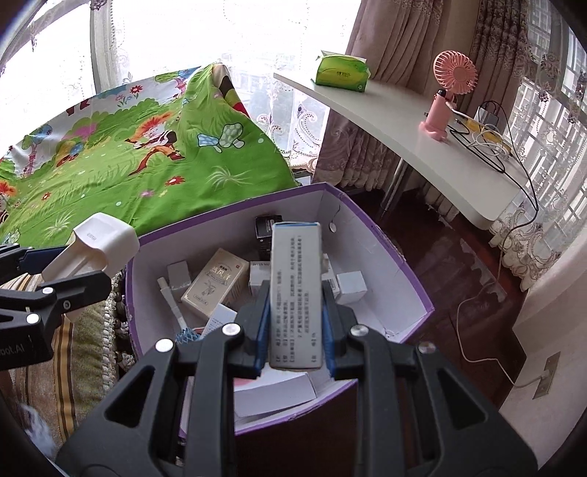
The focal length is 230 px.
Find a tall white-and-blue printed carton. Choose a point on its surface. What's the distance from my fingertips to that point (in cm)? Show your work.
Where the fingertips would meet: pixel (299, 290), depth ≈ 12.9 cm
Tall white-and-blue printed carton: pixel (296, 293), depth ≈ 10.1 cm
Forward = object depth - fingertip depth = 10.1 - 12.9 = -2.8 cm
Right of the fingertips ≈ -0.1 cm
Down from the fingertips ≈ -0.6 cm
Total distance = √(forward² + right² + down²) = √((-2.8)² + (-0.1)² + (-0.6)²) = 2.9 cm
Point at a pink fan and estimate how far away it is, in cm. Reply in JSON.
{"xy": [445, 95], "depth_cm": 29.5}
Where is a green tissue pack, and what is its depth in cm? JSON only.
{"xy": [341, 73], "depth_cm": 45.0}
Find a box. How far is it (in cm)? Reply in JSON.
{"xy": [367, 219], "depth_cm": 29.8}
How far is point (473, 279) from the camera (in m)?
1.088
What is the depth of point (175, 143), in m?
0.412
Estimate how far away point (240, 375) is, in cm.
6.6
